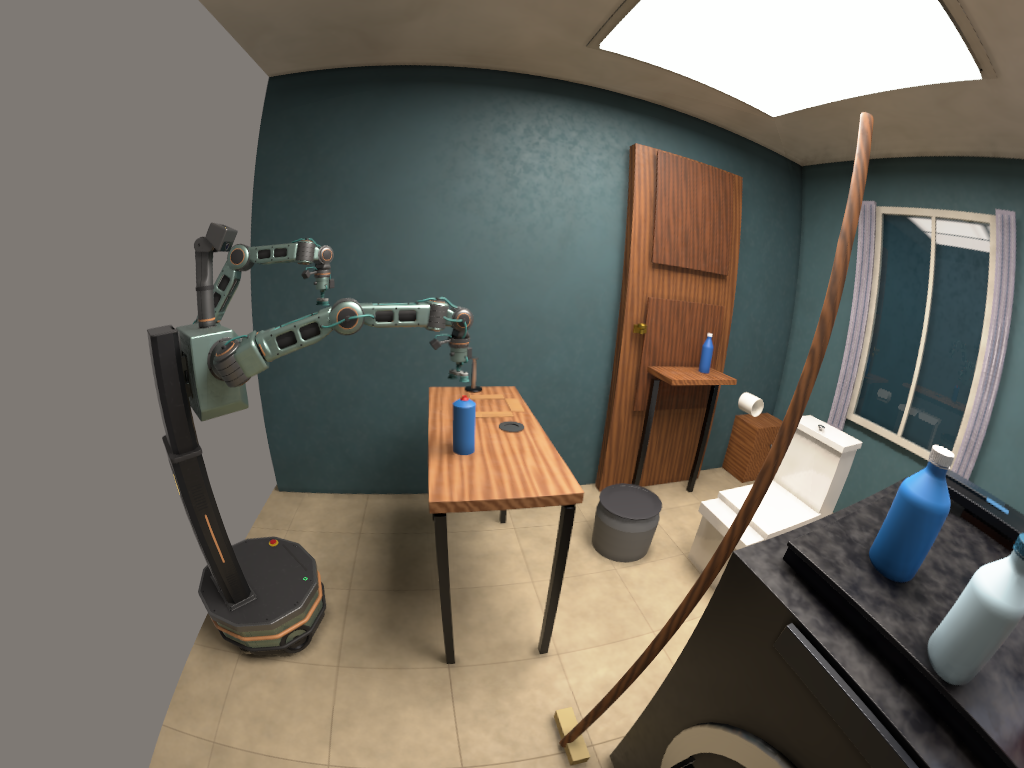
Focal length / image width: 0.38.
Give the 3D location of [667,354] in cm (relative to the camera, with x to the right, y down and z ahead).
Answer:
(98.0, -18.6, 231.4)

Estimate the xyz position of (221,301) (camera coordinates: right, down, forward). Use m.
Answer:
(-1.054, -0.299, 1.116)

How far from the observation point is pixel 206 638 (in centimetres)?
105.8

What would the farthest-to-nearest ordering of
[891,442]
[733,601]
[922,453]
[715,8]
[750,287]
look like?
[750,287] → [891,442] → [922,453] → [715,8] → [733,601]

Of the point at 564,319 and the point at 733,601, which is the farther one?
the point at 564,319

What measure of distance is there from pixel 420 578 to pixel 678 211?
8.191 feet

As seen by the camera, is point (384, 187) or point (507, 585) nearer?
point (507, 585)

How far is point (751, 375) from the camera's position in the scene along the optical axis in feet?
8.905

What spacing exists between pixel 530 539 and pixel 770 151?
129.90 inches

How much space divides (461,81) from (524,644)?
9.345 ft

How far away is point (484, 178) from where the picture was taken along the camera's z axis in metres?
1.942

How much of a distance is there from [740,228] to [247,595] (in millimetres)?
3384

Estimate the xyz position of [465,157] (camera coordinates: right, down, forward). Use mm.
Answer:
(-256, -1248, 1884)

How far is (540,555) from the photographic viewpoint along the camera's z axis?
194.8cm

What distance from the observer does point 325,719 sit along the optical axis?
0.903 m

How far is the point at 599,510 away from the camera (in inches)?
77.27

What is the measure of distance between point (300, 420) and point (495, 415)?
1347 mm

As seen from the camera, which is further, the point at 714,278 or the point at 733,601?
the point at 714,278

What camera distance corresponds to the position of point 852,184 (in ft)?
1.769

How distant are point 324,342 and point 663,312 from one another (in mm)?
2013

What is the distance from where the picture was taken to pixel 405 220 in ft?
6.339

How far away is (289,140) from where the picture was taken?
163.8 cm

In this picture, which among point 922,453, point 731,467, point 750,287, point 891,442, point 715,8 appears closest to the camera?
point 715,8
